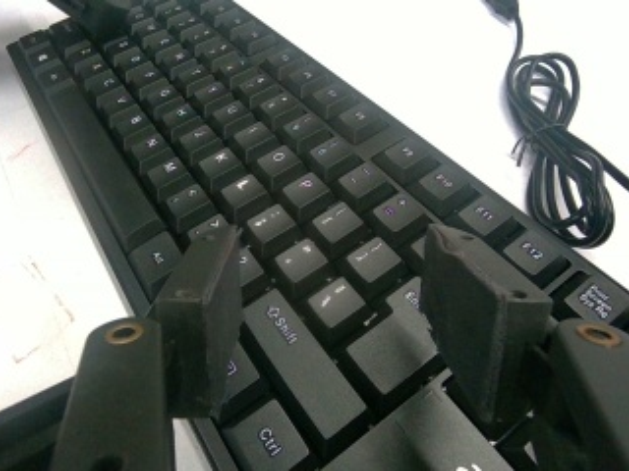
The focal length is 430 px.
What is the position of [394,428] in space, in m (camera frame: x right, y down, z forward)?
(0.021, 0.051, 0.113)

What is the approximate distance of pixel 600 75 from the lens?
0.746 feet

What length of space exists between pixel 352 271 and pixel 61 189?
0.474 ft

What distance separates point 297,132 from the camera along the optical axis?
175mm

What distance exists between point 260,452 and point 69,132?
0.535ft

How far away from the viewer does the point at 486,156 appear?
0.20 metres

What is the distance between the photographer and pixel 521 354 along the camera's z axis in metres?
0.07

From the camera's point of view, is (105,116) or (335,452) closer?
(335,452)

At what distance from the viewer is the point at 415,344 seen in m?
0.12

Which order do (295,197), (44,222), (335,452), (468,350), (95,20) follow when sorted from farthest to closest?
(95,20) > (44,222) > (295,197) > (335,452) > (468,350)

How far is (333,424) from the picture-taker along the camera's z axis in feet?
0.37

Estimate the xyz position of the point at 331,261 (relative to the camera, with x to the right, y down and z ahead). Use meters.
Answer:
(0.005, 0.009, 0.143)

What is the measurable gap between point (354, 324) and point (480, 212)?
0.06 m

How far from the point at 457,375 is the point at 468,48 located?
0.22m

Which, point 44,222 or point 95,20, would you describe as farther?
point 95,20

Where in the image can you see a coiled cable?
(557, 148)

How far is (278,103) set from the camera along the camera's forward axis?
0.19 m

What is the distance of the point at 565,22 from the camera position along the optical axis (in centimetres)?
25.9
